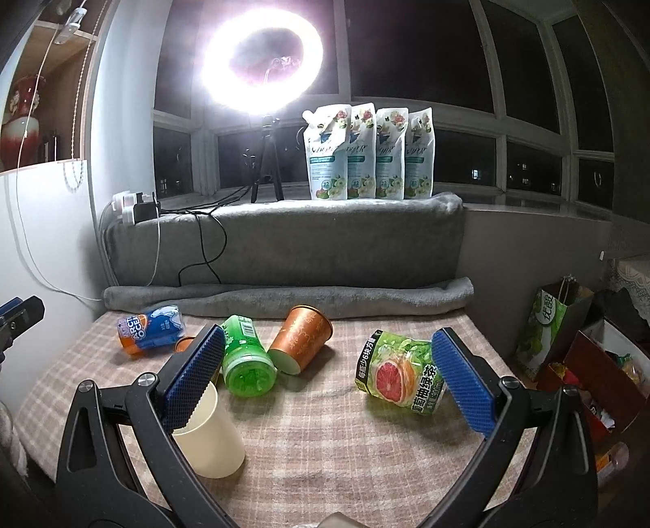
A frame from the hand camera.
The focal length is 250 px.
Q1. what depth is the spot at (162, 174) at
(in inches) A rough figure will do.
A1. Somewhere near 33 inches.

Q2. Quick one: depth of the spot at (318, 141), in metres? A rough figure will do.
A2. Roughly 0.52 metres from the viewpoint.

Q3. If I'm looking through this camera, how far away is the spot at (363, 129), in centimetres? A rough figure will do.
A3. Estimated at 50 centimetres.

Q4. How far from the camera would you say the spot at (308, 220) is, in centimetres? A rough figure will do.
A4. Roughly 44 centimetres from the viewpoint.

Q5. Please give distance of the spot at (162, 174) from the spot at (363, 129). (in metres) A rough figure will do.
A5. 0.85 metres

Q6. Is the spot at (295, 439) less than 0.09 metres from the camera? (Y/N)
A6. N

